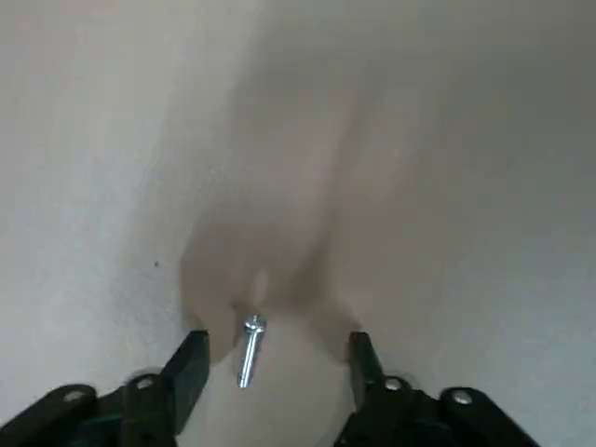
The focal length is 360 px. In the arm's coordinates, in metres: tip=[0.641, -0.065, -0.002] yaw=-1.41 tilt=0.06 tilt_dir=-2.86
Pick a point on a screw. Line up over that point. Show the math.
Screw: at (250, 349)
Spot straight below the gripper: (280, 345)
Offset right in the image ~ -0.012 m
Offset up in the image ~ -0.001 m
Image right, in the arm's axes = (cos(yaw), sin(yaw)) = (cos(-1.41), sin(-1.41)) = (0.160, -0.987)
Image up, in the arm's axes = (-sin(yaw), cos(yaw)) = (0.987, 0.160)
Move = offset right * image right + offset up * image up = -0.012 * (0.160, -0.987) + (-0.001) * (0.987, 0.160) = (-0.003, 0.012) m
Goal = tip + move = (0.641, -0.065) + (-0.003, 0.012) = (0.638, -0.053) m
Distance to move = sqrt((-0.003)**2 + 0.012**2) = 0.012 m
Lined up to begin with (within 0.02 m)? 0.012 < 0.02, so yes
